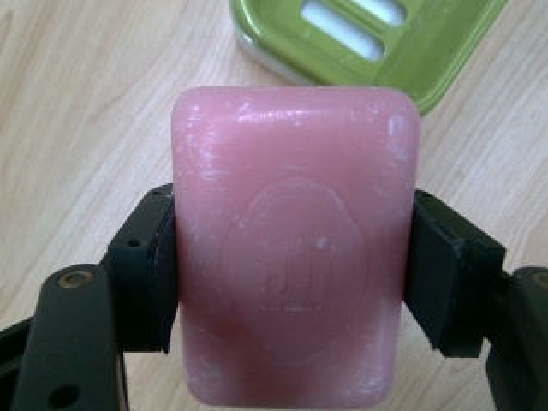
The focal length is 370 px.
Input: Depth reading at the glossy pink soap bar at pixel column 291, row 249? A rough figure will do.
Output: 8 cm
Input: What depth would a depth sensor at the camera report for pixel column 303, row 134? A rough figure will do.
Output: 7 cm
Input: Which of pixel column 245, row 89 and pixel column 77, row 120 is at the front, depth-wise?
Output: pixel column 245, row 89
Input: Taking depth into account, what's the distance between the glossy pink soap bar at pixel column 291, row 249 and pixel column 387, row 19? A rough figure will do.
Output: 14 cm
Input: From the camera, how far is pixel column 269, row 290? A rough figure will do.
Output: 8 cm
